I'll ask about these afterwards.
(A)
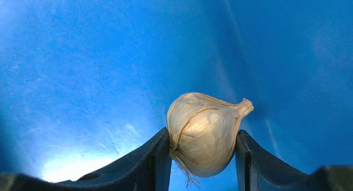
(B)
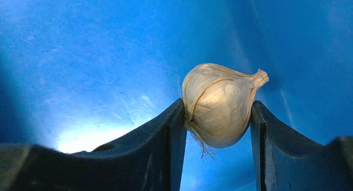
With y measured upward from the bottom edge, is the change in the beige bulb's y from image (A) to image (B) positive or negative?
positive

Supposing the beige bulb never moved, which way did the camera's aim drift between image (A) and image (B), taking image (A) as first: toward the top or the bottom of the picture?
the bottom

